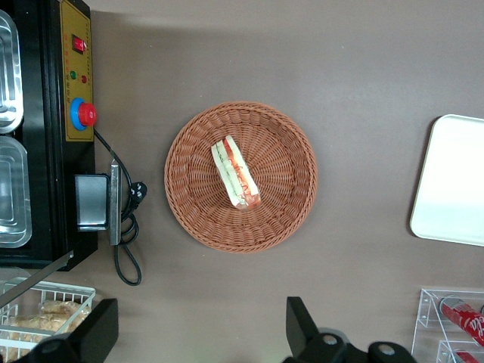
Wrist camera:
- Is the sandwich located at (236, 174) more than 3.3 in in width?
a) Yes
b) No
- b
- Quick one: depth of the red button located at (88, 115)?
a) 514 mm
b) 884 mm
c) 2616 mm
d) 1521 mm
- a
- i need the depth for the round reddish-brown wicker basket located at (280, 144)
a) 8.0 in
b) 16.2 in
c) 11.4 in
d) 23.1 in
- d
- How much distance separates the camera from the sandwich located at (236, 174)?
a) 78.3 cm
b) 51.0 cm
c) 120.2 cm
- b
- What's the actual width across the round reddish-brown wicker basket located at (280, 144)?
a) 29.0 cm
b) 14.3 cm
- a
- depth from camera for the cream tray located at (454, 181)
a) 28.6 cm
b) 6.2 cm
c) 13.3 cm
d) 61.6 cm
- d
